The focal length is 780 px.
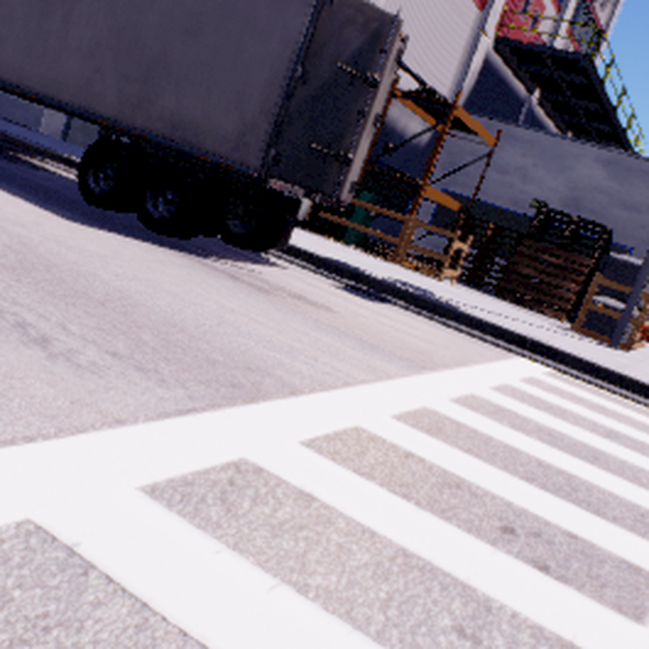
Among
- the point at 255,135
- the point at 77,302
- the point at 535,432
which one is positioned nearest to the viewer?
the point at 77,302

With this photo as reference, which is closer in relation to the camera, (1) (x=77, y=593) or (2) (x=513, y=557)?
(1) (x=77, y=593)

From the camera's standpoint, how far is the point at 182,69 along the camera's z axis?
1089 cm

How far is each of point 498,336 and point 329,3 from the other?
18.1 ft

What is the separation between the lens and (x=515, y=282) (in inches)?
868

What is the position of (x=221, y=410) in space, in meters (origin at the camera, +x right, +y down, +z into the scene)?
(-0.60, 0.49, 4.45)

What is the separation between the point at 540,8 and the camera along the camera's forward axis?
2943cm

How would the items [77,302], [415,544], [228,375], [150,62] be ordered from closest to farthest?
[415,544]
[228,375]
[77,302]
[150,62]

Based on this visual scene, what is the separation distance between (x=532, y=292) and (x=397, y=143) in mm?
5866

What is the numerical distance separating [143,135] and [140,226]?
4.32 feet

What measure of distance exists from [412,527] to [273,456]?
776 mm

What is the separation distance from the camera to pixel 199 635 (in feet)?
7.67

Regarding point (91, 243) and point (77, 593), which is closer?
point (77, 593)

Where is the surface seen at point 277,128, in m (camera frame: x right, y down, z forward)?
(-0.64, -2.57, 10.18)

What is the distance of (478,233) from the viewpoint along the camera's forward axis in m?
23.0

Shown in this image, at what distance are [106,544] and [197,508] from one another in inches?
22.1

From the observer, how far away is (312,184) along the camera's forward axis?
35.3 ft

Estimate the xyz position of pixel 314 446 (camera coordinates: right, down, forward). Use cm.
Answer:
(-7, 68, 441)

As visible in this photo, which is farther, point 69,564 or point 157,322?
point 157,322

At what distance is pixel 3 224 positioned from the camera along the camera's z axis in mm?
7662

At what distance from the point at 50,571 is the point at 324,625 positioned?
3.01ft

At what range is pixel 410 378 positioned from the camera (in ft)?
23.9

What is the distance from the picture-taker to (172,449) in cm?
363
